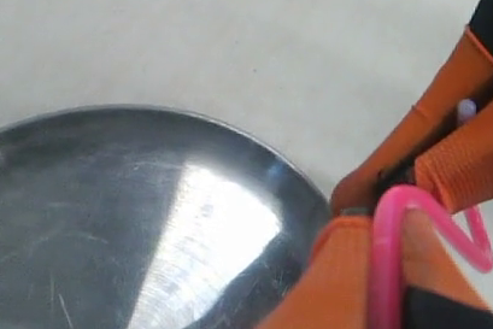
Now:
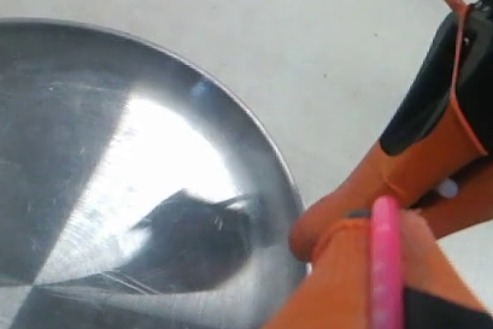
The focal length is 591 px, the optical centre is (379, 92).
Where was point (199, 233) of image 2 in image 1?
[267, 305]
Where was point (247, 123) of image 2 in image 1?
[312, 197]
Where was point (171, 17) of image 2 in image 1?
[242, 98]
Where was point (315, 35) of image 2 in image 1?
[374, 110]
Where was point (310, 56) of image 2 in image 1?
[369, 130]
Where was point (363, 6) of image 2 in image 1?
[419, 81]
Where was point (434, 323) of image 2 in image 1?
on the gripper
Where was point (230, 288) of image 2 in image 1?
out of view
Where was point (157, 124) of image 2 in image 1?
[229, 199]
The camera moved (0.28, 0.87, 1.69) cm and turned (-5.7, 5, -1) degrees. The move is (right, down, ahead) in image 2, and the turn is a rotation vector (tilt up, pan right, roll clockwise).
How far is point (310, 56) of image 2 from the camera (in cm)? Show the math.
Match in image 1: (369, 130)
Lens distortion: small
Corrected for the turn = (369, 130) rotated by (5.7, -5, 1) degrees = (317, 71)
Parallax in y = 71 - 56 = 15 px
Pixels from centre = 71 - 92 = -21 px
Depth = (focal length * move down - pixels from centre * move ahead) / parallax = (591 * 0.87 - (-21) * 1.69) / 15 = (514.17 - (-35.49)) / 15 = 549.66 / 15 = 36.6 cm
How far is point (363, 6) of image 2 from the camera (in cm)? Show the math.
Match in image 1: (419, 81)
Lens distortion: small
Corrected for the turn = (419, 81) rotated by (5.7, -5, 1) degrees = (368, 22)
Parallax in y = 22 - 6 = 16 px
Pixels from centre = 22 - 92 = -70 px
Depth = (focal length * move down - pixels from centre * move ahead) / parallax = (591 * 0.87 - (-70) * 1.69) / 16 = (514.17 - (-118.3)) / 16 = 632.47 / 16 = 39.5 cm
